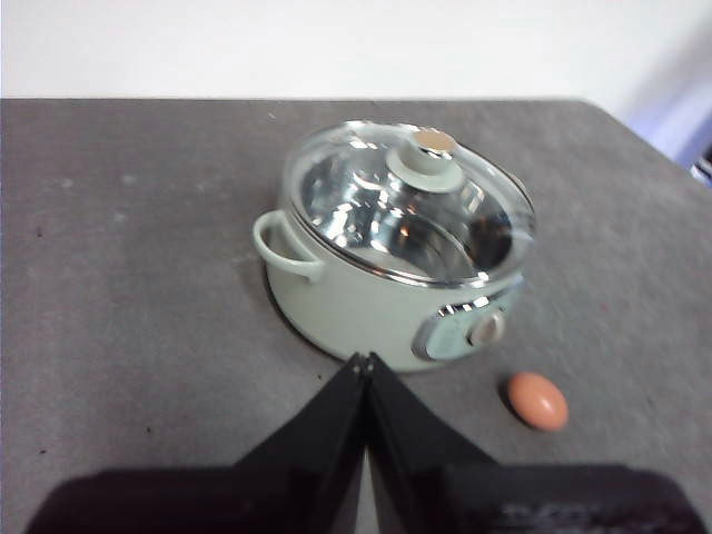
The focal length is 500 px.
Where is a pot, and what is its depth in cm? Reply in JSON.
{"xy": [377, 278], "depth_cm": 38.0}
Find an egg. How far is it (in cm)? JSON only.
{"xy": [540, 401], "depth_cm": 46.3}
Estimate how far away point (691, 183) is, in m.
0.940
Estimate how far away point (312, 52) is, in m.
0.817
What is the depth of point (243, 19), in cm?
73.5
